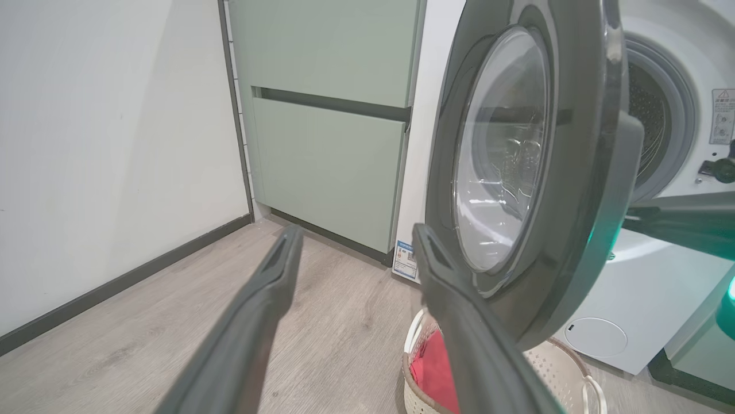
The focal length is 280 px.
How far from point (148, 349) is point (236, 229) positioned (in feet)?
1.68

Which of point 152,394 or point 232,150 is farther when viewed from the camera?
point 232,150

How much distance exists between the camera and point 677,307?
48.5 cm

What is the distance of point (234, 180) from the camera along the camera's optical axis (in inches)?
39.88

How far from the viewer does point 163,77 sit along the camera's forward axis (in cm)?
71.4

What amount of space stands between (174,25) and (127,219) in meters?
0.53

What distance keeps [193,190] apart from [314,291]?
0.50 metres

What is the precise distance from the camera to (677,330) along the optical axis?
0.50 metres

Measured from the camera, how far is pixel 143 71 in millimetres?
673

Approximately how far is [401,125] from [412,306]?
480mm

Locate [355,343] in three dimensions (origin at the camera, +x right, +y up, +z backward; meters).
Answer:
(-0.025, -0.342, -0.668)

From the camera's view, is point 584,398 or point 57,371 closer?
point 584,398

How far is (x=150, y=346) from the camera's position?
640 millimetres

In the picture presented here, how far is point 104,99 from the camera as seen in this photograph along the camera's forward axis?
2.060 ft

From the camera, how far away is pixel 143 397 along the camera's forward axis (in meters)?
0.54

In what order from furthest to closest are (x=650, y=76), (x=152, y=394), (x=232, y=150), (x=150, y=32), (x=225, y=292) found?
(x=232, y=150)
(x=225, y=292)
(x=150, y=32)
(x=152, y=394)
(x=650, y=76)

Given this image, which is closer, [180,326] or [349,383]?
[349,383]

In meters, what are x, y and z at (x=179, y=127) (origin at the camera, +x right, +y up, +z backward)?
(-0.529, 0.203, -0.791)

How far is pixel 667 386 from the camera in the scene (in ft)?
1.92

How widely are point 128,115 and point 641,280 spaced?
3.837ft

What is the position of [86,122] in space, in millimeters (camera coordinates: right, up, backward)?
(-636, 174, -614)

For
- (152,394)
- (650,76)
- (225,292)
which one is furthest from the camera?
(225,292)

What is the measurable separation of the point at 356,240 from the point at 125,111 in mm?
689
